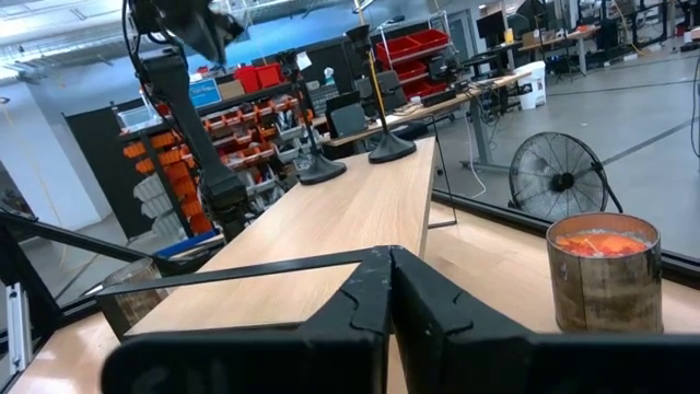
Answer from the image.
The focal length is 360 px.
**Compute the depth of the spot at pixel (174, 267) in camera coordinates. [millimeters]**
Around 721 mm.

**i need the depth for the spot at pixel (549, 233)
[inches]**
Around 12.3 in.

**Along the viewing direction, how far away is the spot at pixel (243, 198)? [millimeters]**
Around 726 mm.

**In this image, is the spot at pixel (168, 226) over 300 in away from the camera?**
Nope.

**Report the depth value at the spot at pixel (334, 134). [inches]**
Around 101.7 in.

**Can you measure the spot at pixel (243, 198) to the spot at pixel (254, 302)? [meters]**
Around 0.521 m.

